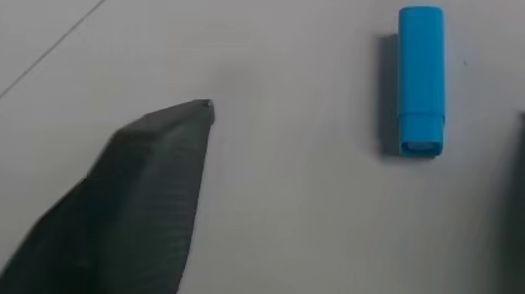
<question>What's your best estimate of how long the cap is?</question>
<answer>I make the cap about 0.033 m.</answer>
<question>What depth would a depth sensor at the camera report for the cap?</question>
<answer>Looks like 0.103 m.</answer>
